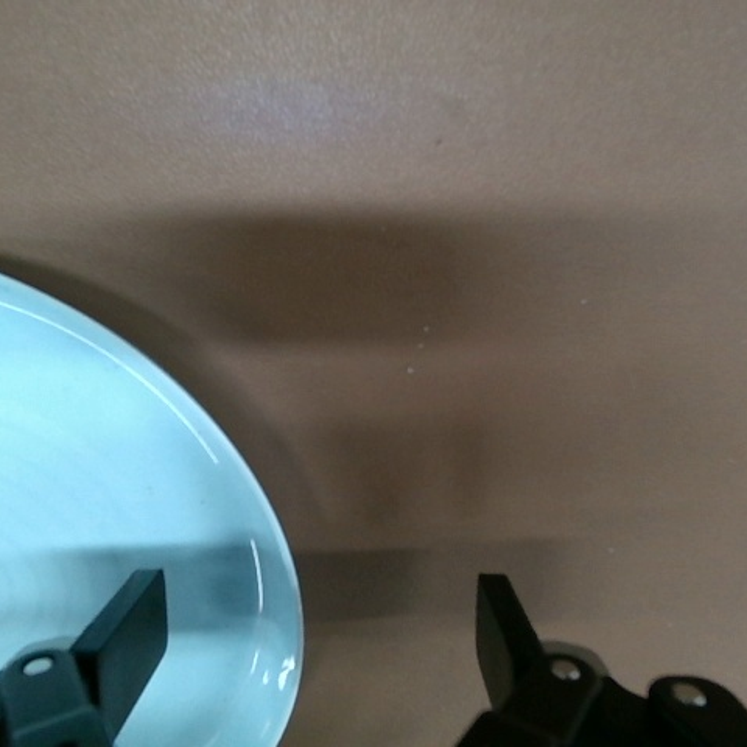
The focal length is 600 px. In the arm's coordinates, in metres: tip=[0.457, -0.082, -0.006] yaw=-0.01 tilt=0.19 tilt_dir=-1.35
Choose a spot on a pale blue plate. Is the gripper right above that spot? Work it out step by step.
Pale blue plate: pixel (42, 466)
Where the gripper would land: (327, 589)
Error right in the image: about -0.069 m
Error up in the image: about 0.040 m
Image right, in the arm's axes = (cos(yaw), sin(yaw)) = (cos(-0.01), sin(-0.01)) = (1.000, -0.010)
Image up, in the arm's axes = (-sin(yaw), cos(yaw)) = (0.010, 1.000)
Move = error right * image right + error up * image up = -0.069 * (1.000, -0.010) + 0.040 * (0.010, 1.000) = (-0.069, 0.041) m
Target = tip + move = (0.457, -0.082) + (-0.069, 0.041) = (0.388, -0.041) m
Distance to move = sqrt((-0.069)^2 + 0.041^2) = 0.080 m
Lined up (within 0.02 m)? 0.080 >= 0.02, so no
